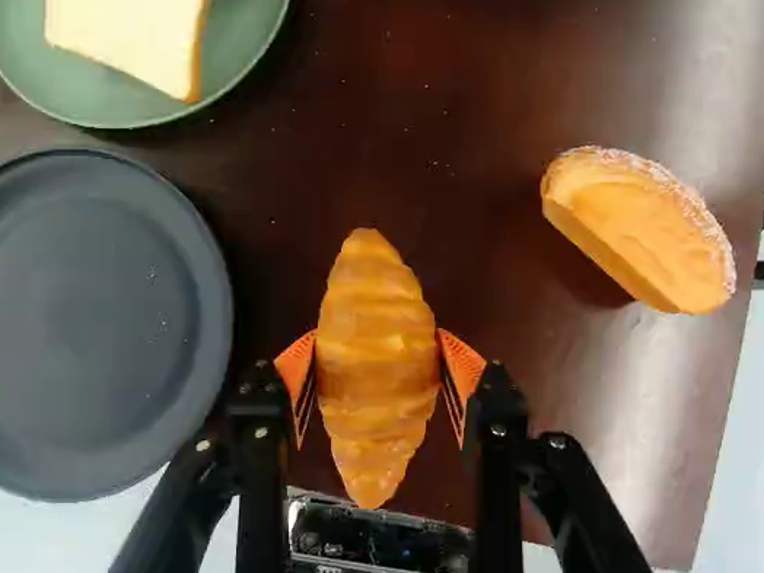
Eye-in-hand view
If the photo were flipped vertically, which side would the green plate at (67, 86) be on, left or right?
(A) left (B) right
(A) left
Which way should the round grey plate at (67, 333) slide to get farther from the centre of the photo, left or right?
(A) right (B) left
(B) left
